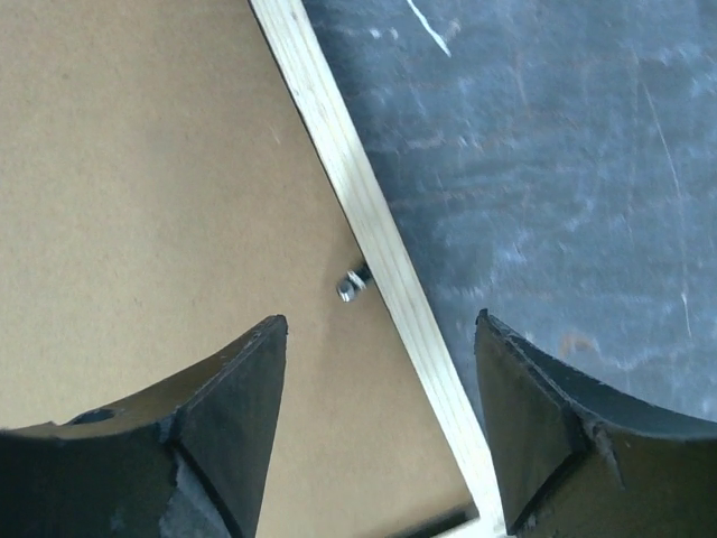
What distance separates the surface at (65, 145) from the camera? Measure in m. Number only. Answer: 0.170
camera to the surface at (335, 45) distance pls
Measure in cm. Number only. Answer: 17.5
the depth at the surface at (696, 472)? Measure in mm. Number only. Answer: 46
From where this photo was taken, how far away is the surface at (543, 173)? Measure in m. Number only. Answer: 0.191
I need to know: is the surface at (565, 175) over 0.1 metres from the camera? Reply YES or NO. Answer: YES
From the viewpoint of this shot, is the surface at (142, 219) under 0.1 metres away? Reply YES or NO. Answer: NO
